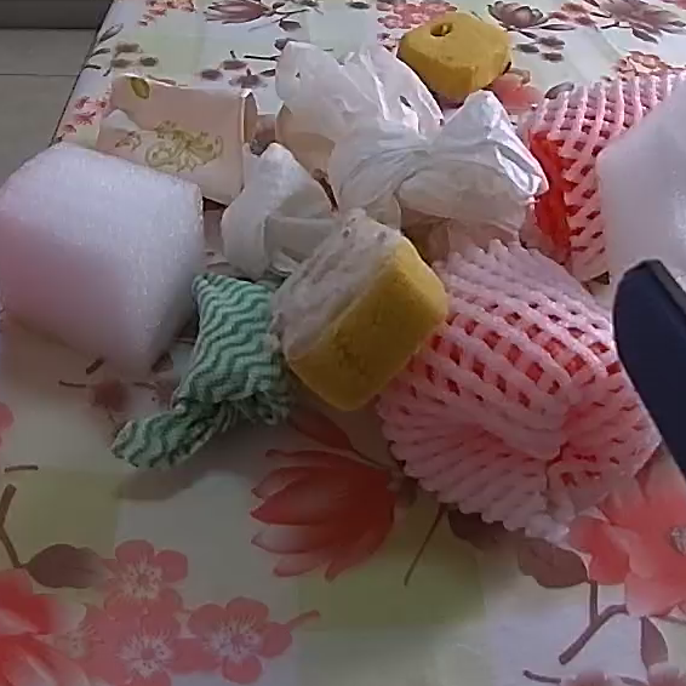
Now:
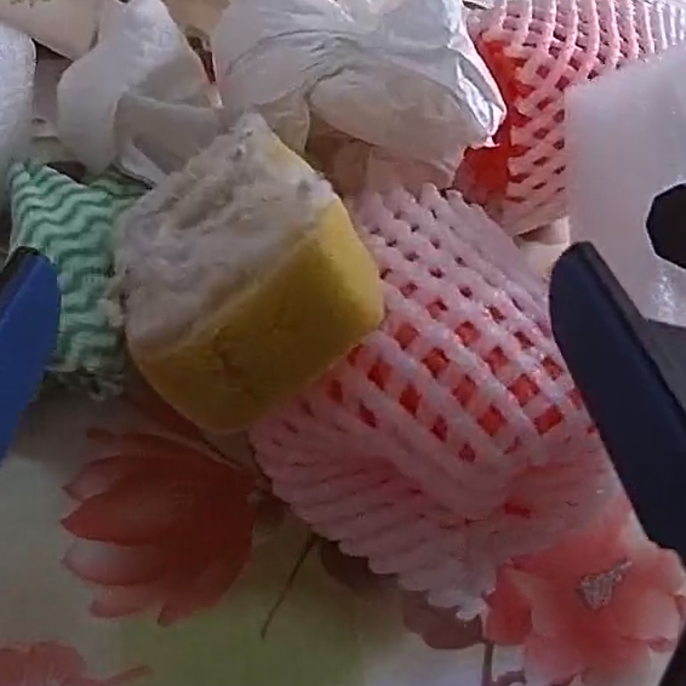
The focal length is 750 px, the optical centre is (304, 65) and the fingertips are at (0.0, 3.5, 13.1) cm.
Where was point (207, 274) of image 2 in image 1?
[328, 299]
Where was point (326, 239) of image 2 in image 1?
[400, 264]
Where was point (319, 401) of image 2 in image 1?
[420, 384]
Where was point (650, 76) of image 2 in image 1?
[651, 127]
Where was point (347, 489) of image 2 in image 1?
[455, 458]
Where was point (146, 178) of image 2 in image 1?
[291, 271]
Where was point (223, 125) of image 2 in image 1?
[338, 223]
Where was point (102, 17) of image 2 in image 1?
[245, 169]
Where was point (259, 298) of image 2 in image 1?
[360, 306]
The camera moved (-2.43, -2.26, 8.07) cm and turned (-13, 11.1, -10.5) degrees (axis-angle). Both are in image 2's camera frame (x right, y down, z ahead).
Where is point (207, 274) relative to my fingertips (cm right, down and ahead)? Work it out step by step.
Same point in image 1: (328, 299)
Lens distortion: small
Corrected for the turn = (328, 299) rotated by (13, -11.1, 10.5) degrees = (157, 112)
Parallax in y = 112 − 274 = -162 px
Pixels from centre = 112 − 65 = 47 px
Depth = (focal length × move down − pixels from centre × move ahead) ÷ parallax = (750 × (-2.26) − 47 × 8.07) ÷ (-162) = (-1695 − 379.29) ÷ (-162) = -2074.29 ÷ (-162) = 12.8 cm
Right of the camera = (x − centre x) × depth ÷ focal length = (207 − 304) × 12.8 ÷ 750 = -1.7 cm
Down from the camera = (y − centre y) × depth ÷ focal length = (274 − 65) × 12.8 ÷ 750 = 3.6 cm
From the fingertips = (right, down, depth) − fingertips = (-1.7, 3.6, 12.8) − (0.0, 3.5, 13.1) = (-1.7, 0.1, -0.3) cm
Is that point where the fingertips would close? yes
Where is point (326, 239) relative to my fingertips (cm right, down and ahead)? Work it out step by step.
Same point in image 1: (400, 264)
Lens distortion: small
Corrected for the turn = (400, 264) rotated by (13, -11.1, 10.5) degrees = (232, 90)
Parallax in y = 90 − 239 = -149 px
Pixels from centre = 90 − 65 = 25 px
Depth = (focal length × move down − pixels from centre × move ahead) ÷ parallax = (750 × (-2.26) − 25 × 8.07) ÷ (-149) = (-1695 − 201.75) ÷ (-149) = -1896.75 ÷ (-149) = 12.7 cm
Right of the camera = (x − centre x) × depth ÷ focal length = (326 − 304) × 12.7 ÷ 750 = 0.4 cm
Down from the camera = (y − centre y) × depth ÷ focal length = (239 − 65) × 12.7 ÷ 750 = 2.9 cm
From the fingertips = (right, down, depth) − fingertips = (0.4, 2.9, 12.7) − (0.0, 3.5, 13.1) = (0.4, -0.6, -0.4) cm
Is that point where the fingertips would close? yes
